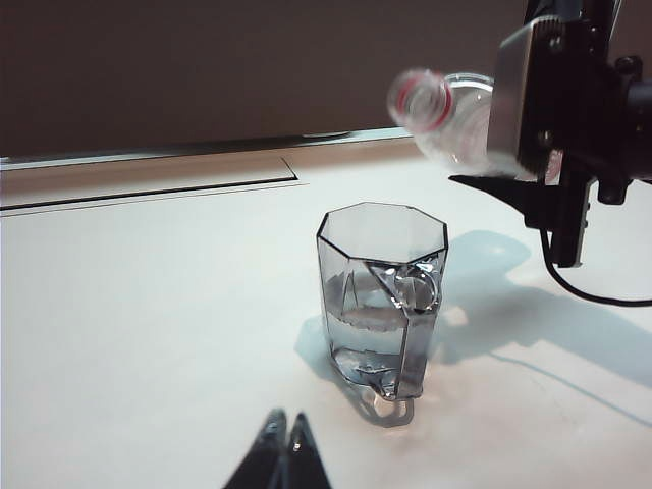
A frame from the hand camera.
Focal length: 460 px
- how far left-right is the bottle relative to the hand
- Right: 7 centimeters
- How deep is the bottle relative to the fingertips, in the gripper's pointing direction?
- 21 centimeters
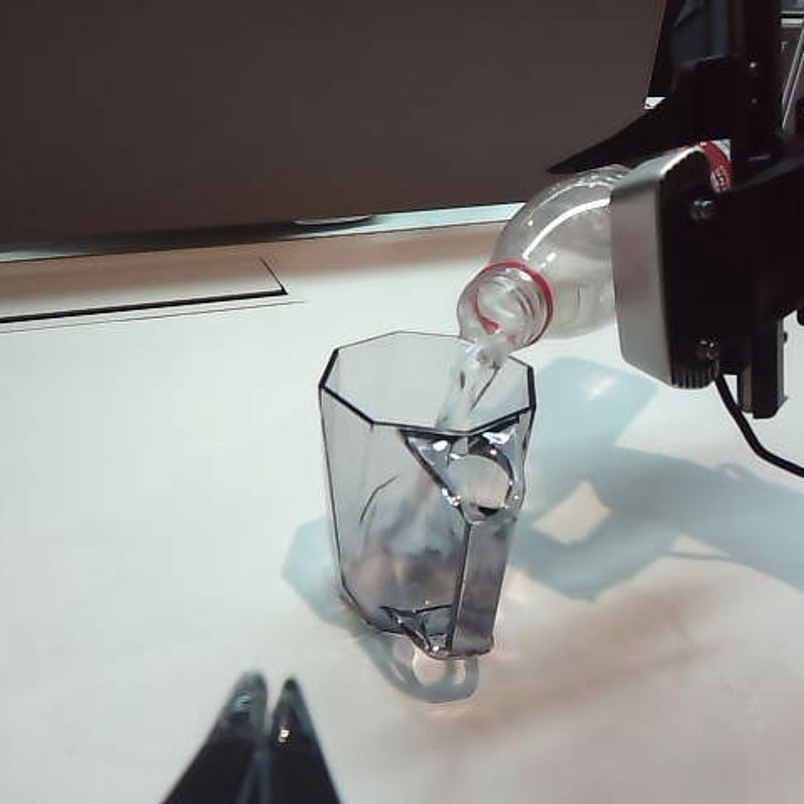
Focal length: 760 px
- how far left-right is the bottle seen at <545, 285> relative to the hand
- Right: 8 centimeters
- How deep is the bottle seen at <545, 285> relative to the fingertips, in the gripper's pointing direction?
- 20 centimeters
